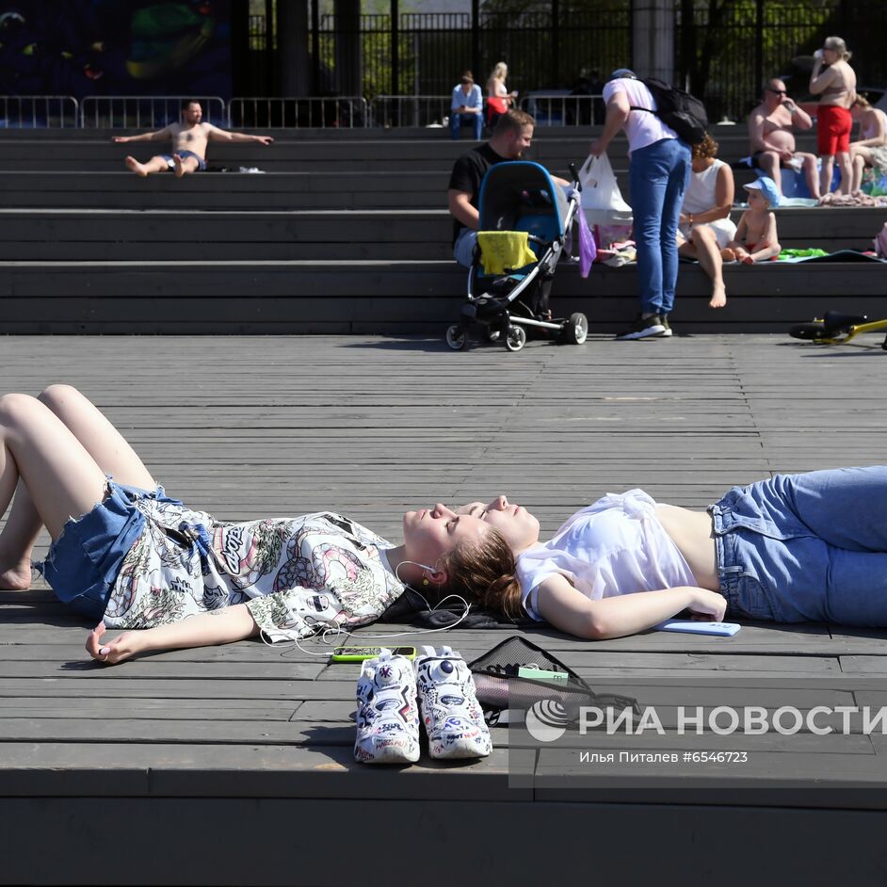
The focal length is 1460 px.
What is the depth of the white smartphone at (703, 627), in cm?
386.3
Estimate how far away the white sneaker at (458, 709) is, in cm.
305.3
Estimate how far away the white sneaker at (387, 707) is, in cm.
303.1
